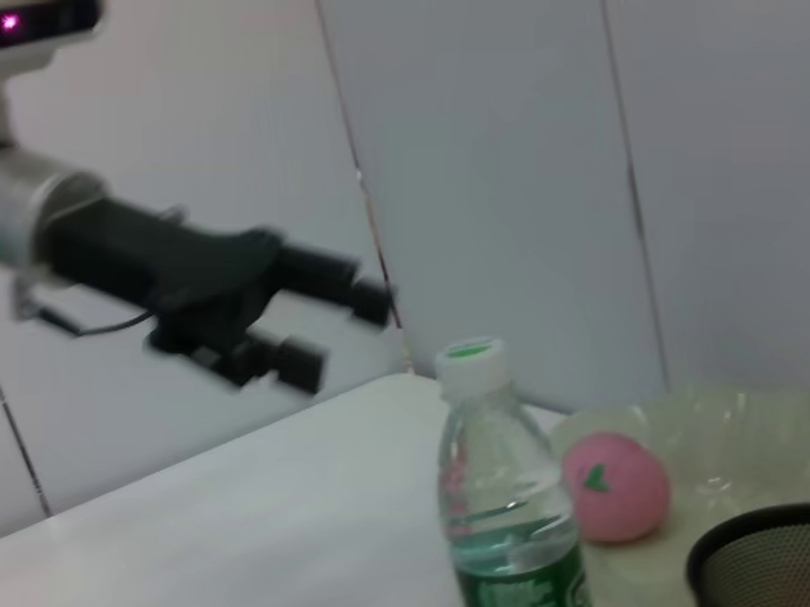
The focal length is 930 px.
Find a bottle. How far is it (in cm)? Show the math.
Position in the image: (507, 510)
Opposite edges: (451, 547), (572, 517)
Span in the image = sqrt((572 - 451)**2 + (547 - 517)**2) = 125 px
Real span ~ 5.5 cm
Depth = focal length * real span / span in the image = 930 * 5.5 / 125 = 40.9 cm
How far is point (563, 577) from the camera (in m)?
0.412
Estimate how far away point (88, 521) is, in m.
0.836
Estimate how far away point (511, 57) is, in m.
0.673
